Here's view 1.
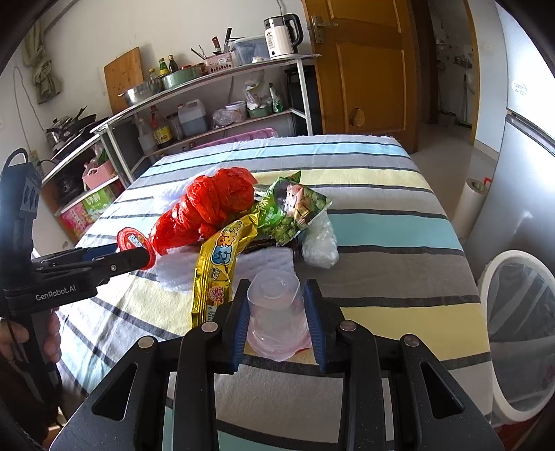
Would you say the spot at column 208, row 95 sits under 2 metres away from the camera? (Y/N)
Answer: Y.
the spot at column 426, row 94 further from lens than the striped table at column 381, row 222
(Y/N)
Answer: Y.
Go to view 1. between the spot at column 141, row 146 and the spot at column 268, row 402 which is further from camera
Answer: The spot at column 141, row 146.
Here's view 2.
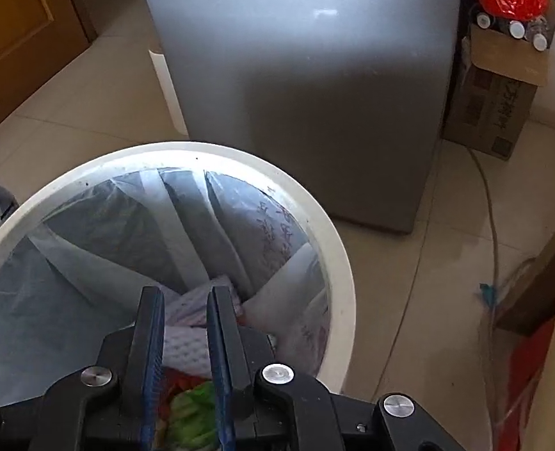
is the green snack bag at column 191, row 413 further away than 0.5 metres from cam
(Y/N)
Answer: N.
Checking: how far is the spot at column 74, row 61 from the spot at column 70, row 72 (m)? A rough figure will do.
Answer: 0.10 metres.
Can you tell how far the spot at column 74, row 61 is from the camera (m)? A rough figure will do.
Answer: 1.36 metres.
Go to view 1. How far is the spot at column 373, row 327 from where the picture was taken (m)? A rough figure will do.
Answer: 0.12 metres.
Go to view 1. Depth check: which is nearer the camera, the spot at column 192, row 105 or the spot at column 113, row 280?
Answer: The spot at column 113, row 280.
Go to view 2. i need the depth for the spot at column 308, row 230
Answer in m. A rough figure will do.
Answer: 0.22 metres.
